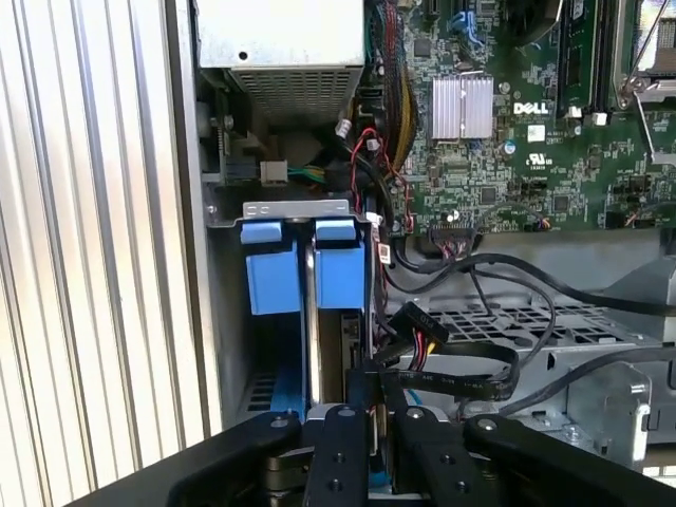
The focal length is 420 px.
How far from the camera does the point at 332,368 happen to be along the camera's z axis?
193 mm

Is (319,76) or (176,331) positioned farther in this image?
(176,331)

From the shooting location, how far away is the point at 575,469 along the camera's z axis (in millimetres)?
80

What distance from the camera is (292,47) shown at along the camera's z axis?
156mm

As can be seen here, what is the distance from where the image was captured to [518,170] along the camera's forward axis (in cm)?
31.7

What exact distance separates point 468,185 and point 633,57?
0.501 feet

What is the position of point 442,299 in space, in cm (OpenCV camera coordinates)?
(8.6, 3.3, 34.4)

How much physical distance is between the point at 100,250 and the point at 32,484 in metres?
0.205

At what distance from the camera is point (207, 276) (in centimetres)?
16.5

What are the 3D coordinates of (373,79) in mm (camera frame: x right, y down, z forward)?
(26, -128, 297)

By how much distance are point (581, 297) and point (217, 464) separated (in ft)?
1.008

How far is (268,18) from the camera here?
0.503ft

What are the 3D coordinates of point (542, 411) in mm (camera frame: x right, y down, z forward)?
(130, 97, 263)

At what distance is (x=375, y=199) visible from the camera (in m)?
0.272

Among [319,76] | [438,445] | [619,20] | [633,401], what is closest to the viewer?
[438,445]

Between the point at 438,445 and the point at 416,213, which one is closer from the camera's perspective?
the point at 438,445

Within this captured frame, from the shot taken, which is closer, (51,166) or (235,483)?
(235,483)

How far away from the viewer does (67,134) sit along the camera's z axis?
12.11 inches

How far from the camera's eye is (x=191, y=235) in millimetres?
163

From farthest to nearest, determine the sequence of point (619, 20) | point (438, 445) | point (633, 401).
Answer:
point (619, 20) > point (633, 401) > point (438, 445)

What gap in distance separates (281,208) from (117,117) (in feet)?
0.694

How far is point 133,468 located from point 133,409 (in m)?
0.052

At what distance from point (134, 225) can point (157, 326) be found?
0.270 ft
